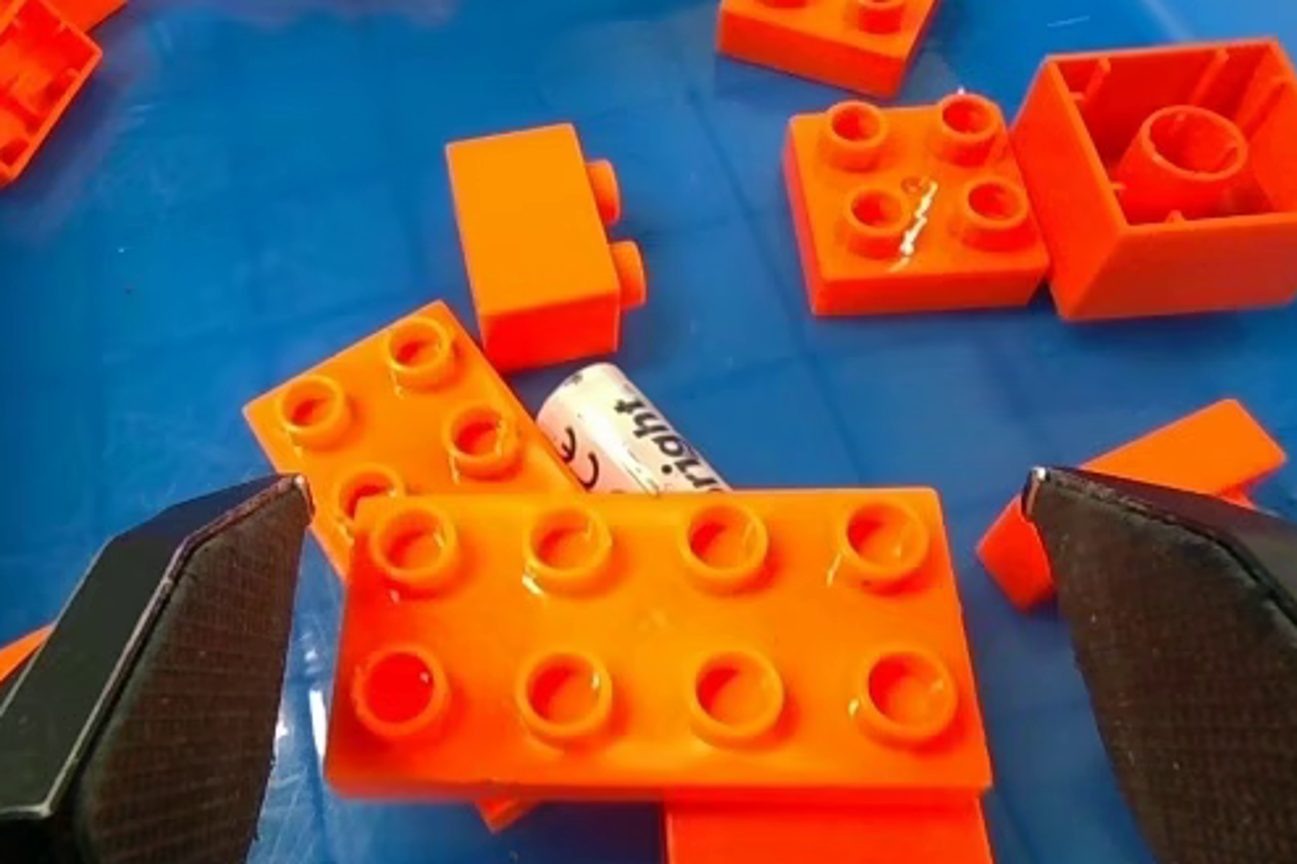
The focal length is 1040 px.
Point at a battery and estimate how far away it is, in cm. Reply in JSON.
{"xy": [607, 429], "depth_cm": 12.9}
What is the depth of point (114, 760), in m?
0.06
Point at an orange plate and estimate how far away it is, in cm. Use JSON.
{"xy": [578, 644], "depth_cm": 9.9}
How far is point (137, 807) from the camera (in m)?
0.06
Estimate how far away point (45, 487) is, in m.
0.15
